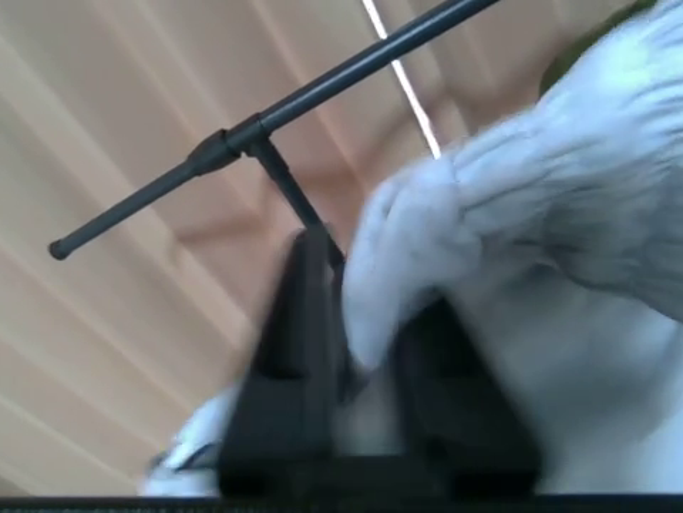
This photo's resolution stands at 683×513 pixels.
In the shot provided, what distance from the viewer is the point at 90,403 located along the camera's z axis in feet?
3.178

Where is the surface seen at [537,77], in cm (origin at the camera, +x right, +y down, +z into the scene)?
(24.8, -22.9, 61.2)

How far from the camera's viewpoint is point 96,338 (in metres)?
0.860

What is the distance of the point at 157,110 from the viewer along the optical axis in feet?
2.020

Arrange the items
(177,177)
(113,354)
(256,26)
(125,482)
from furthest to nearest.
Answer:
(125,482) → (113,354) → (256,26) → (177,177)

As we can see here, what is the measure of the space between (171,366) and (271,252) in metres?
0.337

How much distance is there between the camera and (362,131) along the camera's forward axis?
666 millimetres

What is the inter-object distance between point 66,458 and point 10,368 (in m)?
0.306

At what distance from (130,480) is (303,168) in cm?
95.3

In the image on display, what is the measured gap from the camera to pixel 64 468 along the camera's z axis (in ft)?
3.576

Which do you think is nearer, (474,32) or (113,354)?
(474,32)

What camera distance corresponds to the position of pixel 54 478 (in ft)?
3.645

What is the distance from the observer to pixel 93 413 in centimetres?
98.8

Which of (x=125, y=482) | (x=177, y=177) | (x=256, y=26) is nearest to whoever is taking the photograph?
(x=177, y=177)

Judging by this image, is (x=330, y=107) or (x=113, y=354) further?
(x=113, y=354)

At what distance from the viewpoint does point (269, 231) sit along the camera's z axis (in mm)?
770

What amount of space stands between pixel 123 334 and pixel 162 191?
48.5 centimetres

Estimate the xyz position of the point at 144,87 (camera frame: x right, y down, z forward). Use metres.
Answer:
(-0.261, -0.222, 0.598)

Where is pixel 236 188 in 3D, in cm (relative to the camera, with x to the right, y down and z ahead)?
(-16.6, -10.6, 72.0)

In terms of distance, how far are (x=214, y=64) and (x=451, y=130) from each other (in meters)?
0.314

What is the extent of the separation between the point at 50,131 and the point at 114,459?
2.673ft

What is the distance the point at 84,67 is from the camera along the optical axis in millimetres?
567

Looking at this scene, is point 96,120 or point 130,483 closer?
point 96,120
